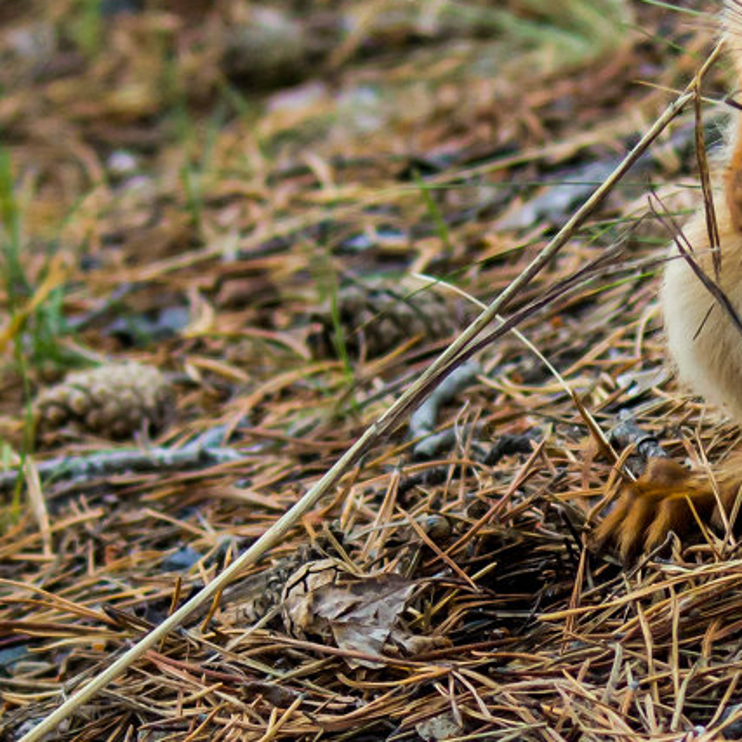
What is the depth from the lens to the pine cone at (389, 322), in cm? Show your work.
Edge pixels: (315, 321), (463, 305)
Actual span parallel to the image plane ≈ 3.8 cm
Span in pixels = √((463 − 315)² + (321 − 305)²) = 149 px
Focal length ≈ 22360 px
Distance from the camera = focal length × actual span / span in pixels = 22360 × 3.8 / 149 = 570.3 cm
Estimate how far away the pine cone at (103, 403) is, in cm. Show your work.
Edge pixels: (37, 414), (169, 380)
Actual span parallel to the image plane ≈ 3.5 cm
Span in pixels = √((169 − 37)² + (414 − 380)²) = 136 px
Distance from the camera = focal length × actual span / span in pixels = 22360 × 3.5 / 136 = 575.4 cm
